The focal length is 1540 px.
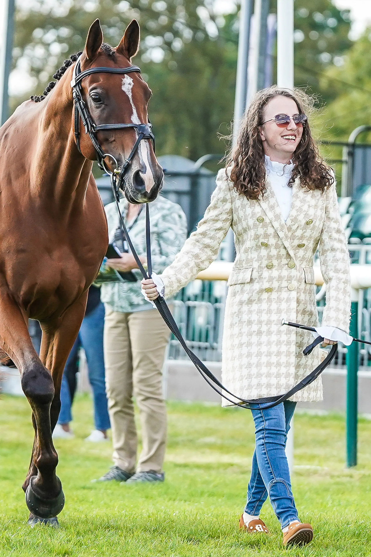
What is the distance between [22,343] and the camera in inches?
283

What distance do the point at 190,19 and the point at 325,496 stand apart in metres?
57.5

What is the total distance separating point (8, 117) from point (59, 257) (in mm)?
12051

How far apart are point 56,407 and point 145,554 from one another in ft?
6.72

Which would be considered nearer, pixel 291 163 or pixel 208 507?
pixel 291 163

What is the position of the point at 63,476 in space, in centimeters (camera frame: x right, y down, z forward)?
(-86, 139, 1080)

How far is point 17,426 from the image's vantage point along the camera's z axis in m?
15.2

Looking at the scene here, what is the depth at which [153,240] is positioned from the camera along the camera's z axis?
1059cm

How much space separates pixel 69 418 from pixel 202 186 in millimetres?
8194

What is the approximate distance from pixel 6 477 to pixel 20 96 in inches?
2079

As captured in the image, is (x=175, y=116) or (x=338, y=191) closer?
(x=338, y=191)

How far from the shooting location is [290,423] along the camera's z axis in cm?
892

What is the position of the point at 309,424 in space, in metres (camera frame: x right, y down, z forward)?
(1.24, 1.46, 15.41)

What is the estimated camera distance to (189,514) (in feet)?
26.0

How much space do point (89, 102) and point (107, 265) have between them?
11.7 ft

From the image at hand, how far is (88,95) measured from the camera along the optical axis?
6.71 metres

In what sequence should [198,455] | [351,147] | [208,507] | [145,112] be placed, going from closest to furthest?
1. [145,112]
2. [208,507]
3. [198,455]
4. [351,147]

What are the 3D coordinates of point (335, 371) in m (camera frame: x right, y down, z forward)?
(1.57, 0.97, 16.11)

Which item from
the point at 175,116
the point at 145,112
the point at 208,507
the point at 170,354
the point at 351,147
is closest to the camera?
the point at 145,112

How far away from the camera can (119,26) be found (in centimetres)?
6147

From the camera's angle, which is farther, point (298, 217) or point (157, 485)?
point (157, 485)

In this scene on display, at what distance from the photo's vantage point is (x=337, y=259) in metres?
6.95

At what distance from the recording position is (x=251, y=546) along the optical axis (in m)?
6.67
